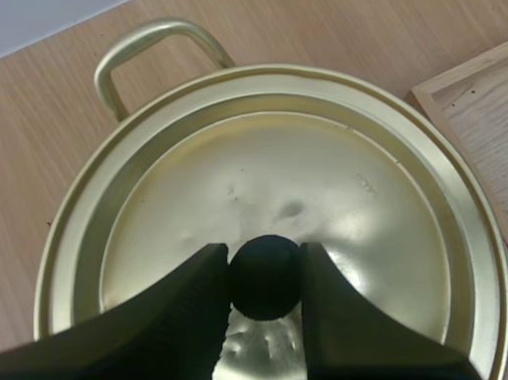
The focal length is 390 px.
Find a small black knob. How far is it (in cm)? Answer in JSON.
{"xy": [266, 281], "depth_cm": 11.8}
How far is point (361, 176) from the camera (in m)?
0.153
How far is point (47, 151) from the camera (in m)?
0.230
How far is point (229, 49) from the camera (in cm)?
24.6
